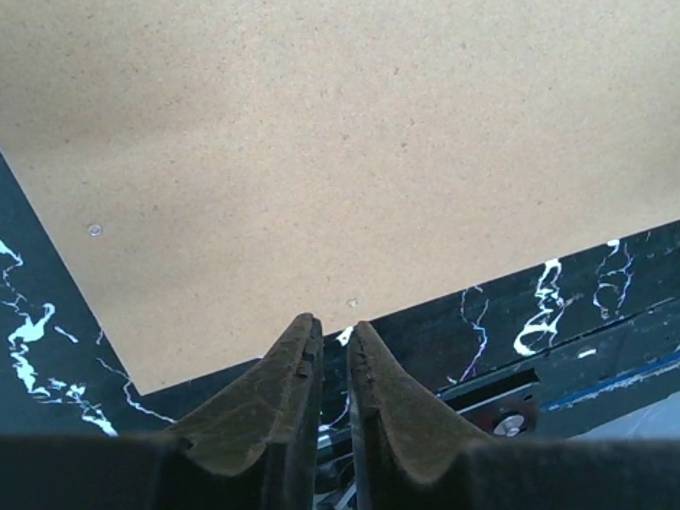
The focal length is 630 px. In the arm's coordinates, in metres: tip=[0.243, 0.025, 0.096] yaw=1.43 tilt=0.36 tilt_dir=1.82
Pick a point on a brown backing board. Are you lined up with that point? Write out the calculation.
Brown backing board: pixel (360, 101)
Where the gripper would land: (257, 157)
Offset right in the picture ≈ 0.034 m
Offset up in the picture ≈ 0.014 m
Picture right, in the arm's axes = (cos(yaw), sin(yaw)) = (cos(1.43), sin(1.43)) = (0.140, 0.990)
Picture up, in the arm's axes = (-sin(yaw), cos(yaw)) = (-0.990, 0.140)
Move = offset right * picture right + offset up * picture up = 0.034 * (0.140, 0.990) + 0.014 * (-0.990, 0.140) = (-0.009, 0.036) m
Goal = tip + move = (0.243, 0.025) + (-0.009, 0.036) = (0.234, 0.061) m
Distance to move = sqrt((-0.009)^2 + 0.036^2) = 0.037 m
Lined up (within 0.02 m)? 0.037 >= 0.02, so no
